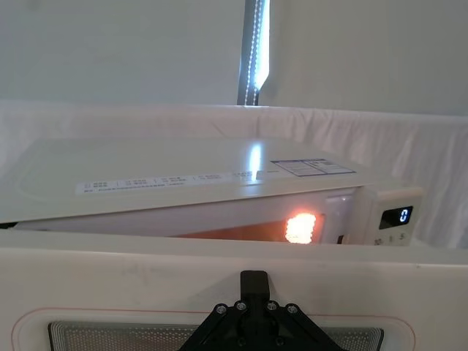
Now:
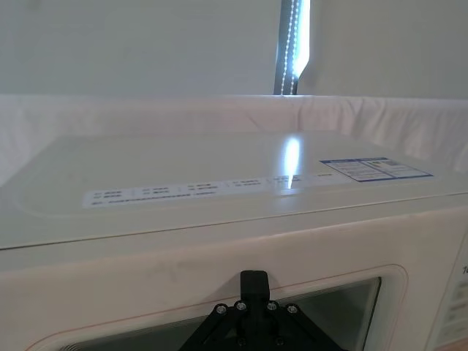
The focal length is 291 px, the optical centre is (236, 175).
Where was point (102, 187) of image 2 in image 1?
[89, 179]
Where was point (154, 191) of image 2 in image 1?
[135, 182]
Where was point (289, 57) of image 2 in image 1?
[252, 71]
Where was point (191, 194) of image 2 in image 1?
[165, 184]
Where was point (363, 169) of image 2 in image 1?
[303, 167]
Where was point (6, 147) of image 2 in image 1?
out of view
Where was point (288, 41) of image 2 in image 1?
[251, 57]
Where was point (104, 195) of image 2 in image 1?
[93, 185]
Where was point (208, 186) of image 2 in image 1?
[178, 178]
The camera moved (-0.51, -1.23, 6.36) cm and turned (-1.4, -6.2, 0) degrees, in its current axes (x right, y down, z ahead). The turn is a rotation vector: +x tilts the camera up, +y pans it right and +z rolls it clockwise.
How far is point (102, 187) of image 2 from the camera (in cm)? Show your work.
Same point in image 1: (89, 179)
Lens distortion: small
With the camera's turn undone = (89, 179) rotated by (1.4, 6.2, 0) degrees = (127, 172)
Shift in x = 127 − 102 = 25 px
Pixels from centre = 127 − 236 = -109 px
Depth = (focal length × move right − pixels from centre × move ahead) ÷ shift = (291 × (-0.51) − (-109) × 6.36) ÷ 25 = (-148.41 − (-693.24)) ÷ 25 = 544.83 ÷ 25 = 21.8 cm
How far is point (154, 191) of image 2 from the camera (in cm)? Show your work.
Same point in image 1: (135, 182)
Lens distortion: small
With the camera's turn undone = (135, 182) rotated by (1.4, 6.2, 0) degrees = (169, 175)
Shift in y = 175 − 191 = -16 px
Pixels from centre = 175 − 175 = 0 px
Depth = (focal length × move down − pixels from centre × move ahead) ÷ shift = (291 × (-1.23) − 0 × 6.36) ÷ (-16) = (-357.93 − 0) ÷ (-16) = -357.93 ÷ (-16) = 22.4 cm
